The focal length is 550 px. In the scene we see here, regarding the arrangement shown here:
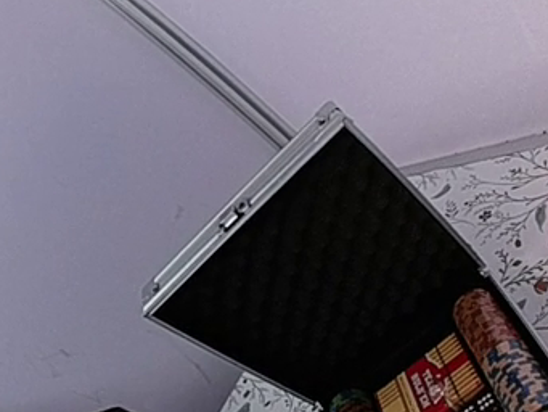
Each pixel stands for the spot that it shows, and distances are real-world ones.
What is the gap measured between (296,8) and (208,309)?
1.265ft

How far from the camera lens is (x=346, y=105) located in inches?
28.41

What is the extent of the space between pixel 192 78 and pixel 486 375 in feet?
1.920

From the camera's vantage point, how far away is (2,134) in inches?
24.88

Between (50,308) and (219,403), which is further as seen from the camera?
(219,403)

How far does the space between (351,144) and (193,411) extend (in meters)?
0.519

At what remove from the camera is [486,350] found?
384 millimetres

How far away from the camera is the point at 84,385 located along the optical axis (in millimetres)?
649

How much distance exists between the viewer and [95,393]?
0.655 m

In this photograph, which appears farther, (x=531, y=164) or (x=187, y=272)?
(x=531, y=164)

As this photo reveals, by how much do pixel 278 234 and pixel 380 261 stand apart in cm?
8.9

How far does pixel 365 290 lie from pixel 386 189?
0.092 metres

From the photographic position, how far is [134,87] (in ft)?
2.420

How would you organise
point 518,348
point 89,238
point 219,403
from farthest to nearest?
1. point 219,403
2. point 89,238
3. point 518,348

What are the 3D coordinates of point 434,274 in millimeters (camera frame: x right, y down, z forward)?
(134, 55, 440)

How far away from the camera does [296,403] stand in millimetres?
575

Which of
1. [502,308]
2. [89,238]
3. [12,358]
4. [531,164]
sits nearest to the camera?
[502,308]

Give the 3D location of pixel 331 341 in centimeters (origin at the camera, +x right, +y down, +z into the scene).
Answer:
(5.0, 11.4, 45.4)

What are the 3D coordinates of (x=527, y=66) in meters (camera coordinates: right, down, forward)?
(0.263, -0.144, 0.516)

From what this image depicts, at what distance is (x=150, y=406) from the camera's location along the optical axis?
0.693 metres

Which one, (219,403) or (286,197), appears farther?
(219,403)

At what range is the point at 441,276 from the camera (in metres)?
0.442

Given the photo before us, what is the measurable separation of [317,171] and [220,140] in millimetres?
456
